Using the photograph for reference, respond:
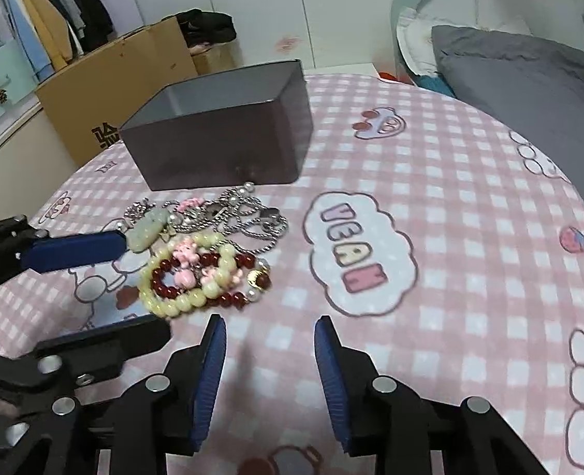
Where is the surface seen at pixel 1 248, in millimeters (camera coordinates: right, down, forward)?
(-139, 5, 107)

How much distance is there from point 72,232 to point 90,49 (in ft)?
4.088

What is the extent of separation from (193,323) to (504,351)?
16.2cm

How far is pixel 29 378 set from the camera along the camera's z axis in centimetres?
6.6

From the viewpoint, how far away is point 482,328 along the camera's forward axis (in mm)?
132

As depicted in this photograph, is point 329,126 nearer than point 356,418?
No

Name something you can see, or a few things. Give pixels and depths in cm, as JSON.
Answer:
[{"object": "grey metal box", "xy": [223, 141], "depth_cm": 21.6}, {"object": "table cloth", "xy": [477, 270], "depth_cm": 15.5}, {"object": "pale green jade pendant", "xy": [148, 229], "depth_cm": 22.2}, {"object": "cardboard box", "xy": [125, 78], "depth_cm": 70.5}]

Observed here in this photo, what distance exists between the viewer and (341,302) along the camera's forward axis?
0.523ft

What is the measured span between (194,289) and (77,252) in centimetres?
6.9

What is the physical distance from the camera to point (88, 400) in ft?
0.451

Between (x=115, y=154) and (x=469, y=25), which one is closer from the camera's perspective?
(x=115, y=154)

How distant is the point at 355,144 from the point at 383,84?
142 millimetres

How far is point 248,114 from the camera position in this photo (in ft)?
0.644

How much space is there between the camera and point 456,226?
0.584 feet

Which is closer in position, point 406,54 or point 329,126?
point 329,126

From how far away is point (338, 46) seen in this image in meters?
1.237

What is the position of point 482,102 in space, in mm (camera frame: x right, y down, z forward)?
(512, -358, 689)

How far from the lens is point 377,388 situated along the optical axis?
75mm
